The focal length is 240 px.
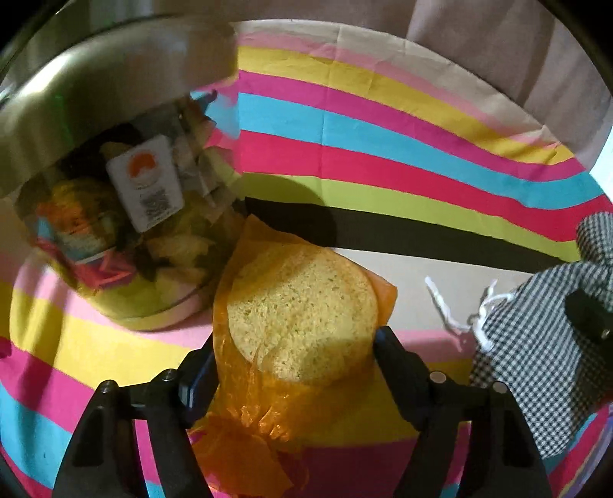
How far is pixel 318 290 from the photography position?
0.394 ft

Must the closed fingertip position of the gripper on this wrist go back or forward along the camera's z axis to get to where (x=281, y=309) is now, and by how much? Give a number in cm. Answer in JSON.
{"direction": "back", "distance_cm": 1.8}

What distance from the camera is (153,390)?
0.06m

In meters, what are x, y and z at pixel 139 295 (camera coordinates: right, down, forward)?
(-0.071, 0.014, 0.085)

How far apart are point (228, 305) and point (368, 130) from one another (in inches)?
10.98

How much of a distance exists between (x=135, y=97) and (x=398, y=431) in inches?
6.68

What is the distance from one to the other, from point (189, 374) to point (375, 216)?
175 millimetres

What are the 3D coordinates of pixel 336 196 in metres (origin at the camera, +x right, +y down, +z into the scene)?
(0.029, -0.059, 0.199)

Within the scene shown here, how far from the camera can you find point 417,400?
0.06 meters

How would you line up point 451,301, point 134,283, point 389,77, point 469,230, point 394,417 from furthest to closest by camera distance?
1. point 389,77
2. point 469,230
3. point 451,301
4. point 394,417
5. point 134,283

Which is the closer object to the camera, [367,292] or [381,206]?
[367,292]

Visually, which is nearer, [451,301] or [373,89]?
[451,301]

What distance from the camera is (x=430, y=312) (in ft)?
0.46

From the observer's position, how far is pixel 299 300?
11.6cm

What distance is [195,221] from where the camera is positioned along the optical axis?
8.8 centimetres

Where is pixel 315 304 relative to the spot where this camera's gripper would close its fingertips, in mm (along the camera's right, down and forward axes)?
(7, -15, -15)

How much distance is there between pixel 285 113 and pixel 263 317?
0.25 metres

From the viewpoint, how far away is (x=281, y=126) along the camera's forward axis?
0.24 metres

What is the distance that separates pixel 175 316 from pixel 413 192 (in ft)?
0.78

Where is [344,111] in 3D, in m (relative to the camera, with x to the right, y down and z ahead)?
(0.056, -0.203, 0.264)

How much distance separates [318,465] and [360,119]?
0.35 metres

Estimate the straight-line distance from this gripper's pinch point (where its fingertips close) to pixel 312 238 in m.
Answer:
0.07

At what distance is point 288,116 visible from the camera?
0.25 m

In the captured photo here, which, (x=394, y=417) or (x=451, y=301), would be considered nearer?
(x=394, y=417)

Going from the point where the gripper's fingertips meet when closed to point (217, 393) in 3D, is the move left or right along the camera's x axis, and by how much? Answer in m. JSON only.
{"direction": "left", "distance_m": 0.038}

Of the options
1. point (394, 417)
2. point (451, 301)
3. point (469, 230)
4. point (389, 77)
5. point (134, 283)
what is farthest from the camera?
point (389, 77)

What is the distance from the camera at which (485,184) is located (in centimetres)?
26.9
